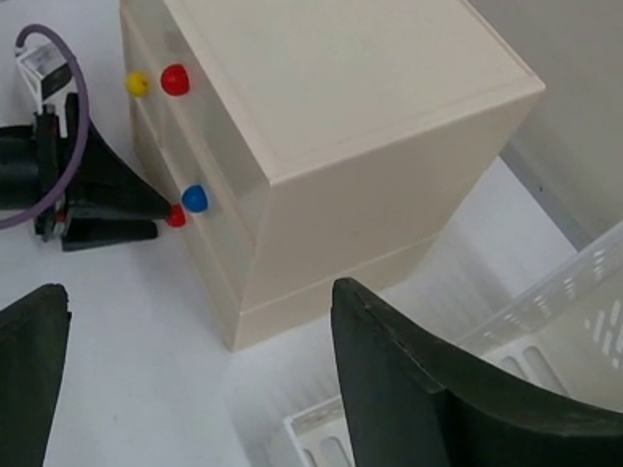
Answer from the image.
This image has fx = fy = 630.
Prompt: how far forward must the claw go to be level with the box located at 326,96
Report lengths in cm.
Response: 17.5 cm

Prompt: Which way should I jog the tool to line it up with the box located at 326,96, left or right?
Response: Right

